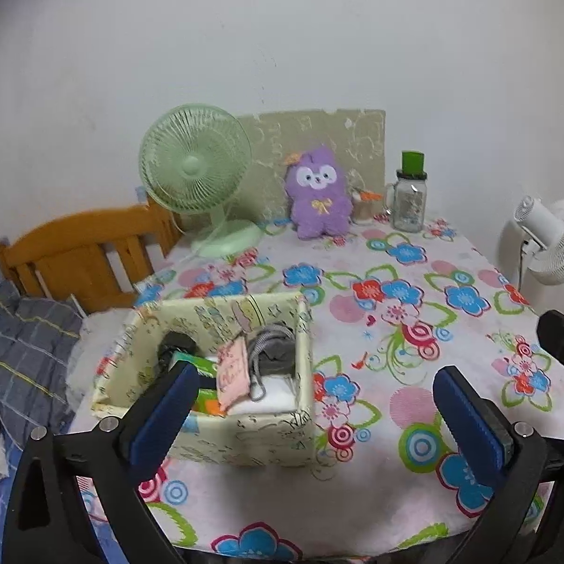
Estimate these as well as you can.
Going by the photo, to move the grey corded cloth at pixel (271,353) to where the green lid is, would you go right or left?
Right.
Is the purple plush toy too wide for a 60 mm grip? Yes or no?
Yes.
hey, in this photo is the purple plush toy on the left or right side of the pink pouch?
Right.
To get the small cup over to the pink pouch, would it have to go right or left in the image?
Left.
